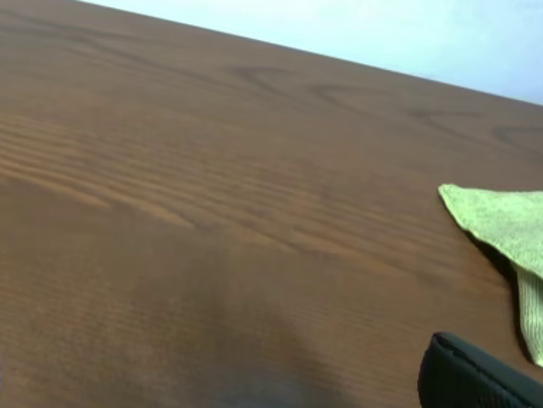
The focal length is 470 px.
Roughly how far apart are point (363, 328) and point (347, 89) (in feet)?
1.059

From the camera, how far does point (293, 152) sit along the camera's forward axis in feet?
1.395

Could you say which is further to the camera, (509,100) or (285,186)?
(509,100)

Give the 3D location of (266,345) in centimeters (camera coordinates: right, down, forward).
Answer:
(-0.4, 8.2, 27.2)

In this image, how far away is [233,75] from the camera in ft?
1.678

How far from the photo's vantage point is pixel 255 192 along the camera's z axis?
371 millimetres

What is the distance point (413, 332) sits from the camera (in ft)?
1.009

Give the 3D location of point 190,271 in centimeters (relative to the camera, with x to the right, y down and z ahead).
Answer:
(-5.3, 4.3, 29.7)

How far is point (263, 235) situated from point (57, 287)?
0.474 ft

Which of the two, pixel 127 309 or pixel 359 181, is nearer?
pixel 127 309

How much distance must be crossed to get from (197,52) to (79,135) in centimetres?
21.5

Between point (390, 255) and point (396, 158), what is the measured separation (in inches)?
5.32

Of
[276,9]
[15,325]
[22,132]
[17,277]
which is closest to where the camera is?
[15,325]

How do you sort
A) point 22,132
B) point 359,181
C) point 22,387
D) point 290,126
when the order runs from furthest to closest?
1. point 290,126
2. point 359,181
3. point 22,132
4. point 22,387

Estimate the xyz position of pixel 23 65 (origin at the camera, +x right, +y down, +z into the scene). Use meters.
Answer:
(-0.247, -0.139, 0.429)

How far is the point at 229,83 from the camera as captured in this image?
493mm

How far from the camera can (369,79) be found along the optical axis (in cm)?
57.8

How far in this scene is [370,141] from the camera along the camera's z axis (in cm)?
47.1

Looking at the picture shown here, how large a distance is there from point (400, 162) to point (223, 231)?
20.5 centimetres

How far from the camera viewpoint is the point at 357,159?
0.442m

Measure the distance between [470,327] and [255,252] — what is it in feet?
0.483

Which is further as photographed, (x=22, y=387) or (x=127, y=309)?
(x=127, y=309)

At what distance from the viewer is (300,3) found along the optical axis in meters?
0.588
